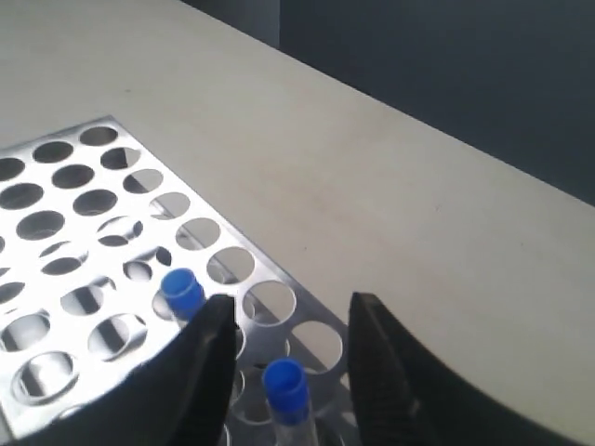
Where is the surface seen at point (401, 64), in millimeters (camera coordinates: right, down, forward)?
(187, -249, 822)

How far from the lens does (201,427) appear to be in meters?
0.079

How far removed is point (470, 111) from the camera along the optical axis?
751mm

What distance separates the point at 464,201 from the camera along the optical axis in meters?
0.371

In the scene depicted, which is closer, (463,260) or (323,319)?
(323,319)

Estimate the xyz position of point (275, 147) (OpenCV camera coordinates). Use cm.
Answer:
(-1.9, -5.1, 41.5)

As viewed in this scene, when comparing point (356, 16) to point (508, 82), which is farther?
point (356, 16)

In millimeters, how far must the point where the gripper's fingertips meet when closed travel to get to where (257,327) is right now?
60

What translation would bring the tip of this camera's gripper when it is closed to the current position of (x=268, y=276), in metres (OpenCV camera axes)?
(-0.011, -0.001, 0.075)

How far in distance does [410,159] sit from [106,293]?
0.296 metres

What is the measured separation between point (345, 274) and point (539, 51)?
1.666 ft

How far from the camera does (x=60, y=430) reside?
6.1 cm

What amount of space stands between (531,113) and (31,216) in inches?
26.28

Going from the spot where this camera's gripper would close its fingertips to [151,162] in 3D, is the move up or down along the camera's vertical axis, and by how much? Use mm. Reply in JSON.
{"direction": "up", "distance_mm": 55}

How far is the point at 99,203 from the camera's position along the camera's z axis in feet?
0.775

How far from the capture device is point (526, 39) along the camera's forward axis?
2.087ft

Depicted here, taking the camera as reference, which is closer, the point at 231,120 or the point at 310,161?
the point at 310,161

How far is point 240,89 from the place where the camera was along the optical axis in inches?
19.44

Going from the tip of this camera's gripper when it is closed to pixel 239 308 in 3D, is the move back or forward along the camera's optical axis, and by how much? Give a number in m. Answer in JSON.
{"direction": "forward", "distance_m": 0.063}

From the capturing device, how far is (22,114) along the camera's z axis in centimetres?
43.4

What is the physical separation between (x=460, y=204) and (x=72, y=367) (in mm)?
298

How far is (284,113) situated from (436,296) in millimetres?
244

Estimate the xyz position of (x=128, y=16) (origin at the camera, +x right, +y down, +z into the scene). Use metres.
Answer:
(-0.230, -0.258, 0.635)

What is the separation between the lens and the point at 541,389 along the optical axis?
25.2cm

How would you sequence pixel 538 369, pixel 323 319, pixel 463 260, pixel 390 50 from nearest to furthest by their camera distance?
pixel 323 319 < pixel 538 369 < pixel 463 260 < pixel 390 50

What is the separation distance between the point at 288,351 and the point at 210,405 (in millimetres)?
85

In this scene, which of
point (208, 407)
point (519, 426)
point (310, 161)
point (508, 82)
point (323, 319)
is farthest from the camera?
point (508, 82)
